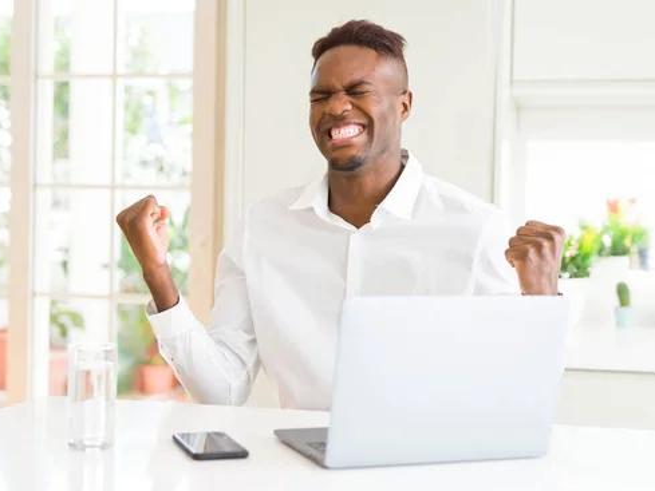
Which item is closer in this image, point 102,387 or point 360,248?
point 102,387

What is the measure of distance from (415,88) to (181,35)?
3.73ft

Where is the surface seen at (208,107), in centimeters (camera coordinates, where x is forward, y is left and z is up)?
(315, 37, 43)

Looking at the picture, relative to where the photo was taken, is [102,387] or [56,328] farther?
[56,328]

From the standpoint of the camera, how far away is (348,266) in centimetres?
215

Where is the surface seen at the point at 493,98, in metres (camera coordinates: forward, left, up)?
(2.90, -0.48, 0.42)

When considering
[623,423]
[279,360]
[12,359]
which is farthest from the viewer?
[12,359]

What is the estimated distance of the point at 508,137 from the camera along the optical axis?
310 cm

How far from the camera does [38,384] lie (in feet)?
11.4

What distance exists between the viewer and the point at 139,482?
3.87 feet

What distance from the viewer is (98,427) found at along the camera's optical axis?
135cm

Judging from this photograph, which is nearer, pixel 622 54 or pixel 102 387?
pixel 102 387

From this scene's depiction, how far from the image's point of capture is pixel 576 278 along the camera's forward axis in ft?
10.3

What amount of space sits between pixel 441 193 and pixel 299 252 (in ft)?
1.12

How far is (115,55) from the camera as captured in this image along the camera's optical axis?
11.2ft

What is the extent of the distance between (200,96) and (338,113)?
1.13 metres

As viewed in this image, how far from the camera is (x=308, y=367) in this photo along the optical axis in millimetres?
2107

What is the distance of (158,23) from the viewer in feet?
12.3

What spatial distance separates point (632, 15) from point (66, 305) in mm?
2580

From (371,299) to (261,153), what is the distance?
6.05ft

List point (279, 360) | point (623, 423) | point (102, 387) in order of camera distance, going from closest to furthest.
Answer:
1. point (102, 387)
2. point (279, 360)
3. point (623, 423)

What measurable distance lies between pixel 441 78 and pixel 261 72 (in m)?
0.55

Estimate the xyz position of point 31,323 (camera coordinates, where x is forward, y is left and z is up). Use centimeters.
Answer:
(344, 102, -27)
